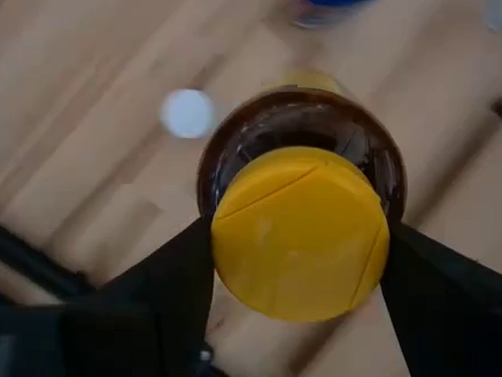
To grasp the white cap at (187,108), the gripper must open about 3.9 centimeters.
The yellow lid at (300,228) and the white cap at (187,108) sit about 21.7 centimeters from each other.
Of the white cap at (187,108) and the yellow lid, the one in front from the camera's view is the yellow lid.
